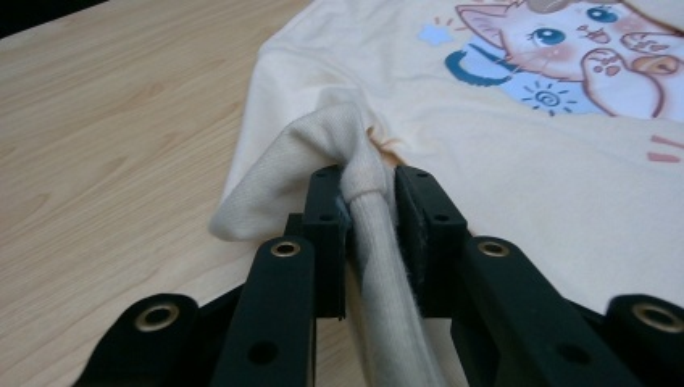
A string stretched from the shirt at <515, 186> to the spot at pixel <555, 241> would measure 3 cm.
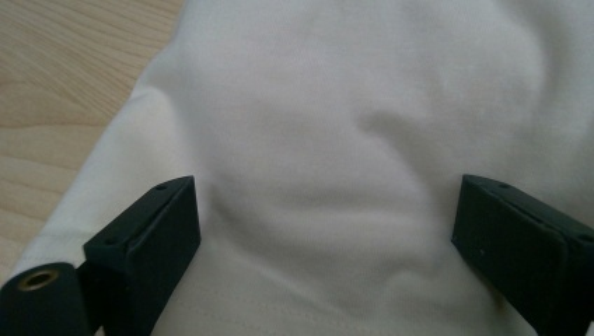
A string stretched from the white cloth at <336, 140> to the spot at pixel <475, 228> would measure 5 cm.
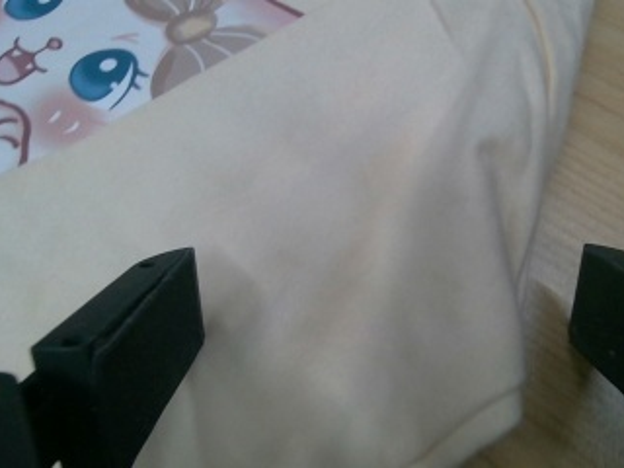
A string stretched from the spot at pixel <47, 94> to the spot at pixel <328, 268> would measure 11 cm.
